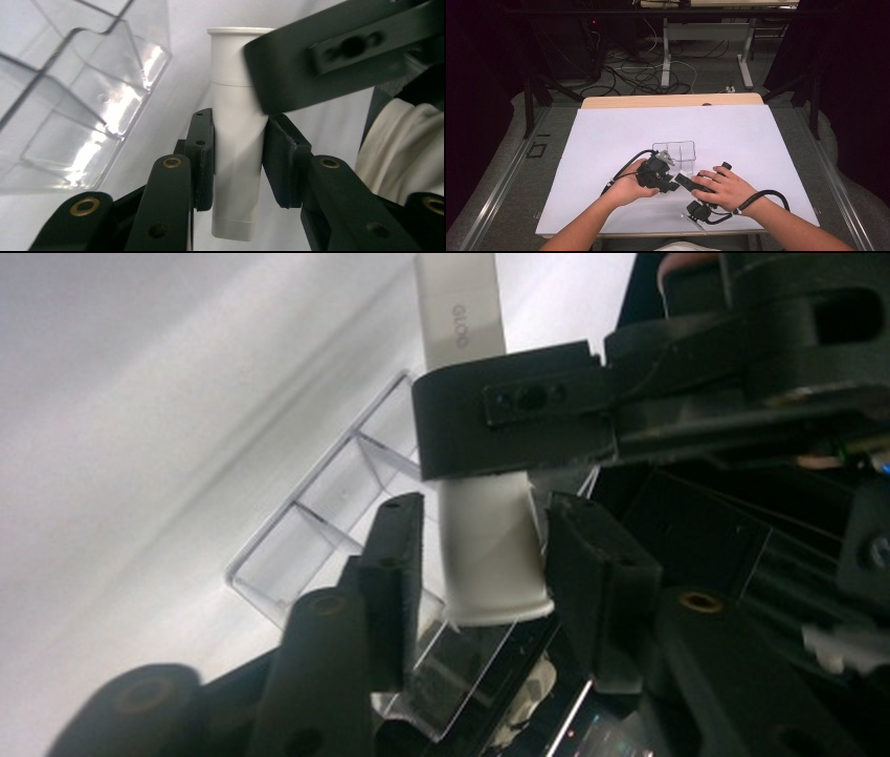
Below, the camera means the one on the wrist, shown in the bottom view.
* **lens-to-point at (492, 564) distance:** 93 millimeters
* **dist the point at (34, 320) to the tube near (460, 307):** 92 millimeters
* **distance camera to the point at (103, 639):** 155 millimeters
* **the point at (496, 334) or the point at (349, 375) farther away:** The point at (349, 375)
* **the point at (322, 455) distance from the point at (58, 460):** 97 millimeters
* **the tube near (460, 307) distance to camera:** 101 millimeters
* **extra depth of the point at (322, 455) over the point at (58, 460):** 86 millimeters
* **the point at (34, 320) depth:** 98 millimeters
